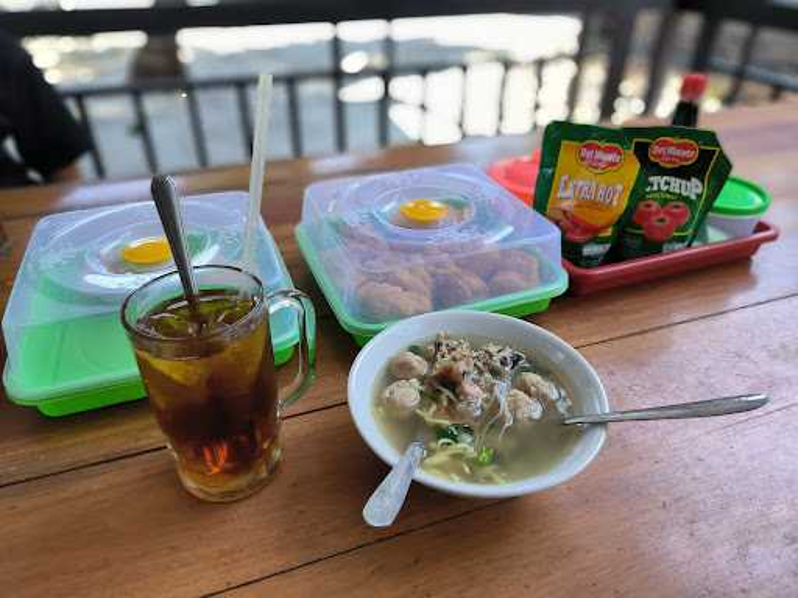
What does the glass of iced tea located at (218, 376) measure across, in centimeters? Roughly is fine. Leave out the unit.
10
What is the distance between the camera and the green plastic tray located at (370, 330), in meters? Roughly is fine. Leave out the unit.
0.61
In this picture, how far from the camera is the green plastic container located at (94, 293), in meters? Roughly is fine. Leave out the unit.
0.58
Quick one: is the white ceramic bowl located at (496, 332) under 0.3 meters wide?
Yes
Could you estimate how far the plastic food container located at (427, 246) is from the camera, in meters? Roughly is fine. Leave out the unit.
0.64
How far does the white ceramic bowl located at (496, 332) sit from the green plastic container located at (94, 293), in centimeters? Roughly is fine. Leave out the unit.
29
